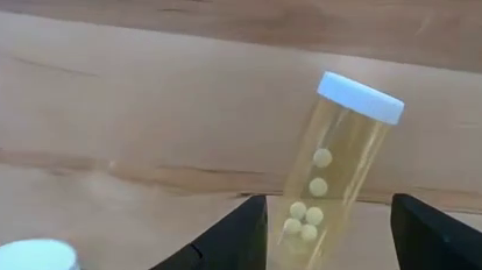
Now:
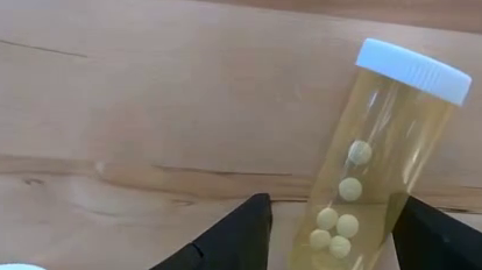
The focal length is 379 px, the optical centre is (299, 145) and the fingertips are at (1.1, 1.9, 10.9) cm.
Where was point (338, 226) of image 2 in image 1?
[307, 216]
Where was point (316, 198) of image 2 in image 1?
[289, 194]
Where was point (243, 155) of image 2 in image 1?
[228, 157]
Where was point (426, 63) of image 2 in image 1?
[370, 93]
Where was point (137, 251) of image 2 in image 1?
[144, 231]
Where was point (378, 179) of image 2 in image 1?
[337, 179]
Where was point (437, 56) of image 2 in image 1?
[379, 86]
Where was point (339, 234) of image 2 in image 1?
[308, 222]
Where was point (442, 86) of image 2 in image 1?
[381, 111]
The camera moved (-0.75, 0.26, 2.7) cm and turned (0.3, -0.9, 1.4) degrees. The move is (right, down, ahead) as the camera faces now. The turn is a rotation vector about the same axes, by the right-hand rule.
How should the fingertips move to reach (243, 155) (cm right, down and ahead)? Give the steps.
Match in image 1: (228, 157)
Lens distortion: small
Corrected for the turn = (228, 157) rotated by (-0.3, 0.9, -1.4) degrees = (234, 161)
Disparity in x = 234 - 243 = -9 px, too small to triangulate
Depth: about 10.6 cm
Right of the camera = (x - centre x) * depth / focal length = (243 - 299) * 10.6 / 379 = -1.6 cm
Down from the camera = (y - centre y) * depth / focal length = (155 - 145) * 10.6 / 379 = 0.3 cm
From the fingertips = (right, down, depth) - fingertips = (-1.6, 0.3, 10.6) - (1.1, 1.9, 10.9) = (-2.7, -1.6, -0.3) cm
Between the fingers? maybe
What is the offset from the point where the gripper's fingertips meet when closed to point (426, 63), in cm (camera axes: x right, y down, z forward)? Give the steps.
Match in image 1: (370, 93)
Lens distortion: small
Corrected for the turn = (370, 93) rotated by (-0.3, 0.9, -1.4) degrees = (375, 93)
Disparity in x = 375 - 426 = -51 px
Pixels from centre = 375 - 299 = 76 px
Depth = (focal length * move right - pixels from centre * move ahead) / disparity = (379 * (-0.75) - 76 * 2.7) / (-51) = (-284.25 - 205.2) / (-51) = -489.45 / (-51) = 9.6 cm
Right of the camera = (x - centre x) * depth / focal length = (426 - 299) * 9.6 / 379 = 3.2 cm
Down from the camera = (y - centre y) * depth / focal length = (63 - 145) * 9.6 / 379 = -2.1 cm
From the fingertips = (right, down, depth) - fingertips = (3.2, -2.1, 9.6) - (1.1, 1.9, 10.9) = (2.1, -4.0, -1.3) cm
Between the fingers? no
